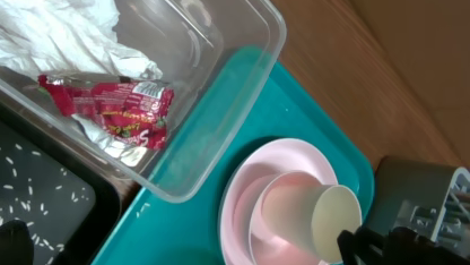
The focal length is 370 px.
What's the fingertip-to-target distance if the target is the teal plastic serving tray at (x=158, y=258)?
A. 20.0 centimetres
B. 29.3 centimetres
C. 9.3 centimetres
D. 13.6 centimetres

B. 29.3 centimetres

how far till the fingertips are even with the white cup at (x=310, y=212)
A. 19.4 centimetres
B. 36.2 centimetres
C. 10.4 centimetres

A. 19.4 centimetres

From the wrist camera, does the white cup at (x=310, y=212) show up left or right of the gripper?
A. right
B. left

A. right

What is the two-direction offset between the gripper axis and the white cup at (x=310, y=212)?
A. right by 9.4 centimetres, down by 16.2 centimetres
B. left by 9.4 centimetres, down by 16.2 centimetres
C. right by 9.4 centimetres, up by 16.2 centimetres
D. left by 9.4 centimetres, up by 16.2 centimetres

A. right by 9.4 centimetres, down by 16.2 centimetres

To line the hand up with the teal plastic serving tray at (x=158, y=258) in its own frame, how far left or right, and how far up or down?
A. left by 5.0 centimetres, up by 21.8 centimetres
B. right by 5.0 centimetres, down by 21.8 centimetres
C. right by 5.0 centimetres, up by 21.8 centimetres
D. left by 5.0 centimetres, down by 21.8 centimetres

D. left by 5.0 centimetres, down by 21.8 centimetres

